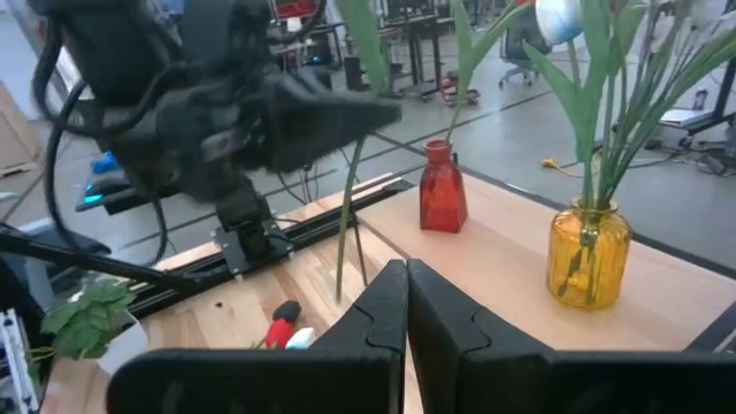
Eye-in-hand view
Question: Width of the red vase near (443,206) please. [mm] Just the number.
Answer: 53

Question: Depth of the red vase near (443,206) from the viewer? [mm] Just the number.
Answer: 469

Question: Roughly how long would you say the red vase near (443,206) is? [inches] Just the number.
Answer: 4.5

